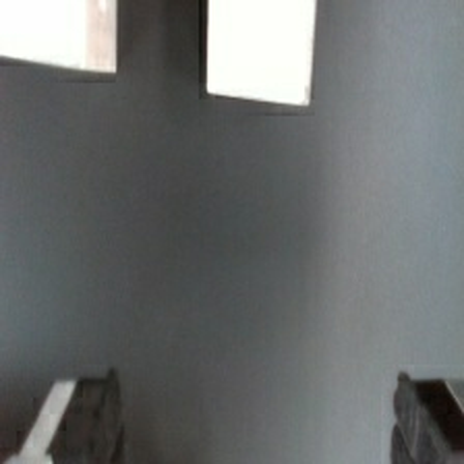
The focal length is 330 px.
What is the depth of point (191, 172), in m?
0.130
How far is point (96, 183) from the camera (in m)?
0.129
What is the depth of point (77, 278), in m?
0.133
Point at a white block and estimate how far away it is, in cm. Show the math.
Pixel: (257, 48)
Edge pixels: (208, 52), (311, 52)
Size in the image = 311 - 208 = 103 px
Physical size ~ 3.0 cm
Depth = focal length * physical size / size in the image = 330 * 3.0 / 103 = 9.6 cm
